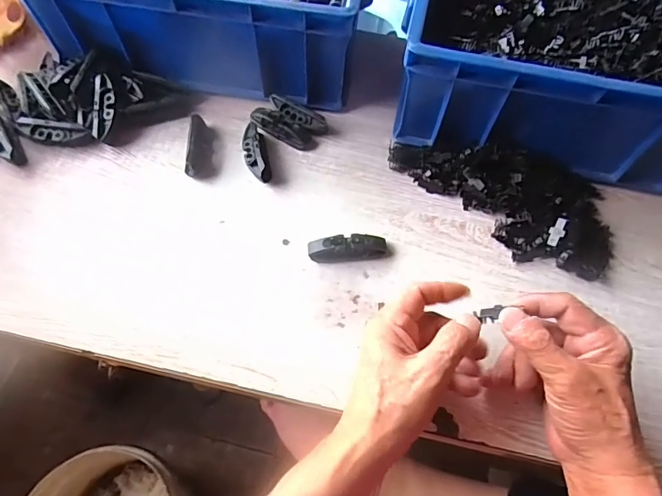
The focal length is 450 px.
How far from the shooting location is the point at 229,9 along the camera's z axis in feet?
1.365

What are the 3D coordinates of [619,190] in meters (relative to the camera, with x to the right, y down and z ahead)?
(0.309, -0.061, 0.479)

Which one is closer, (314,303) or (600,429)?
(600,429)

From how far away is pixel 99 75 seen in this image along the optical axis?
47.5 cm

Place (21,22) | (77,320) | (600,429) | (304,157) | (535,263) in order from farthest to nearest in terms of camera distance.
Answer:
(21,22), (304,157), (535,263), (77,320), (600,429)

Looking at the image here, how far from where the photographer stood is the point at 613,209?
0.463m

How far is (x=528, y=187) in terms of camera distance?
0.442 metres

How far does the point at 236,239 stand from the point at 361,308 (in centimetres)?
13.8

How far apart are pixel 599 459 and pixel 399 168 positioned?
307 millimetres

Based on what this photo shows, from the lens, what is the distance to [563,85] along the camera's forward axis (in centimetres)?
38.6

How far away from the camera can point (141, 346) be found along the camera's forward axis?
0.394 m

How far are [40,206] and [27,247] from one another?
45 millimetres

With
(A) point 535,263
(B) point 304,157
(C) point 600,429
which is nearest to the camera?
(C) point 600,429

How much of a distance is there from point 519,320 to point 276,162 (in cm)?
28.6

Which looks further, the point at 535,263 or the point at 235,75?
the point at 235,75

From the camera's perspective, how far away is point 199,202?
45.6 cm

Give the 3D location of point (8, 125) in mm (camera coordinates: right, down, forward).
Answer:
(-329, -126, 475)

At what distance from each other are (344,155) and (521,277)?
21.8cm

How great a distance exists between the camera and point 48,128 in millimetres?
466

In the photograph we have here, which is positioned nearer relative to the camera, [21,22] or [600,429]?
[600,429]

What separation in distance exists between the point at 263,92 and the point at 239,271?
20.6cm

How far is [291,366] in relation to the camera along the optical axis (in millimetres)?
385

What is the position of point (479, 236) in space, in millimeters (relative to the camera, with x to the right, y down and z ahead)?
(148, -12, 447)
